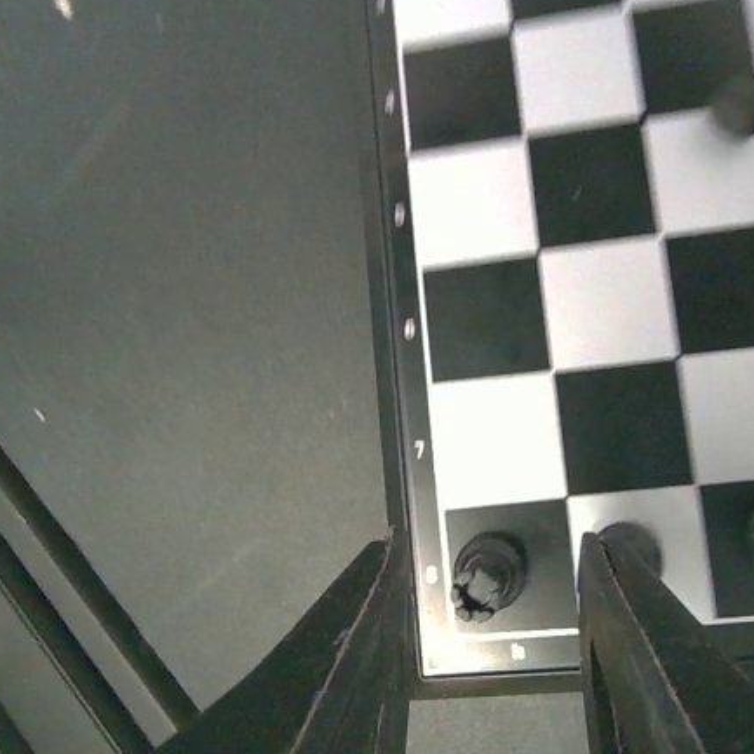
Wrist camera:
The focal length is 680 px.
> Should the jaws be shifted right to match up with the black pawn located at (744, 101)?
Yep.
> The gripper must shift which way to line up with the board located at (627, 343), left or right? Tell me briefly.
The board located at (627, 343) lies to the gripper's right.
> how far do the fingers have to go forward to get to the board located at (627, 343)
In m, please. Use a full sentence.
To be level with the board located at (627, 343), the gripper must still advance 0.084 m.
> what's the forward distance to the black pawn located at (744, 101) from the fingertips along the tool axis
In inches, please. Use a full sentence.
Measured along the approach axis, the fingertips are short of the black pawn located at (744, 101) by 4.2 in.
